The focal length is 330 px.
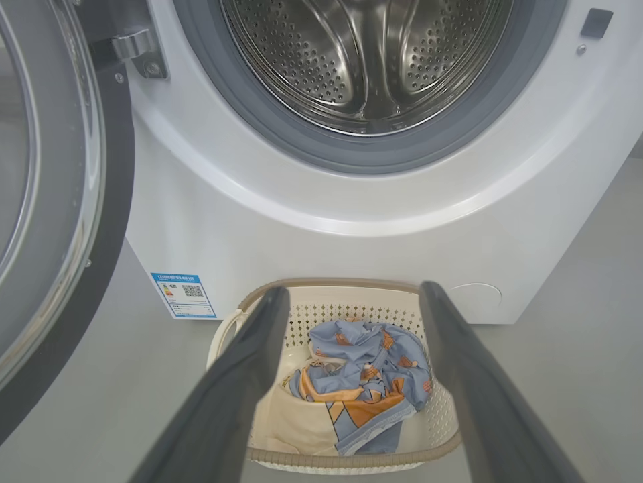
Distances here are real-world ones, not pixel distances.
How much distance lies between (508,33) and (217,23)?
251 mm

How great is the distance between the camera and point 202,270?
0.454 meters

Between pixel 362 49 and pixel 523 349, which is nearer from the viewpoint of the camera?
pixel 362 49

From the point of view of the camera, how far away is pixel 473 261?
421 millimetres

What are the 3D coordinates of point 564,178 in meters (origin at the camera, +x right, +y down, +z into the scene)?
(0.262, -0.068, 0.325)

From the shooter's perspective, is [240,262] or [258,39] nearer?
[258,39]

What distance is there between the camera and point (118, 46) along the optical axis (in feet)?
0.833

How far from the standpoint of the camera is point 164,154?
0.340m

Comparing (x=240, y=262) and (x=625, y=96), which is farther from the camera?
(x=240, y=262)

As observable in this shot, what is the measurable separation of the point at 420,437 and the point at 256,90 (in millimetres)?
435

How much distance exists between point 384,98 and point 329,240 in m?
0.173

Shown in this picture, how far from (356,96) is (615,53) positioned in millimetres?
236

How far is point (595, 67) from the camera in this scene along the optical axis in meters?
0.262

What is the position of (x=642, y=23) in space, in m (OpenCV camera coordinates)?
(0.261, -0.179, 0.227)

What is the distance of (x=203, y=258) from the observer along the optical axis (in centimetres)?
43.9

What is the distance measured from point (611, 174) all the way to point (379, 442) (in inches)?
15.72

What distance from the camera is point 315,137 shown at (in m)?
0.343

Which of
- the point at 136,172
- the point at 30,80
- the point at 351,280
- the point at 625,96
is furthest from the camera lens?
the point at 351,280

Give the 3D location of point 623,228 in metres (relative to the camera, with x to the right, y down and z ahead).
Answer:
(0.745, -0.031, 0.723)

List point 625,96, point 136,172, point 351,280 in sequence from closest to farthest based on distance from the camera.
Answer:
point 625,96 < point 136,172 < point 351,280

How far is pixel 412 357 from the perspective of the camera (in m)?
0.443

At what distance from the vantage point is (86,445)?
0.433 meters

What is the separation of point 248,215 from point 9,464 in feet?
1.354
